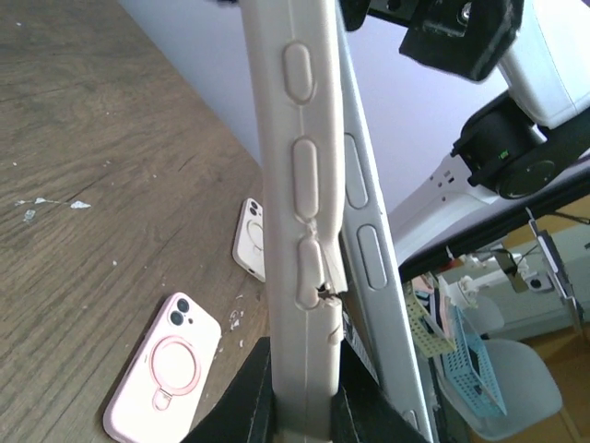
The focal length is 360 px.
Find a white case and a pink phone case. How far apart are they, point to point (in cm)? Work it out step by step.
White case: at (291, 37), depth ≈ 5.1 cm
Pink phone case: at (152, 406), depth ≈ 31.1 cm
Gap across the image ≈ 22.4 cm
Depth gap = 31.1 - 5.1 = 26.0 cm
Distance = √(gap across the image² + depth gap²) = √(22.4² + 26.0²) = 34.3 cm
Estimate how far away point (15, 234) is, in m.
0.30
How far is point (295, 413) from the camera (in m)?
0.07
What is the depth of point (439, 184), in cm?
43.4
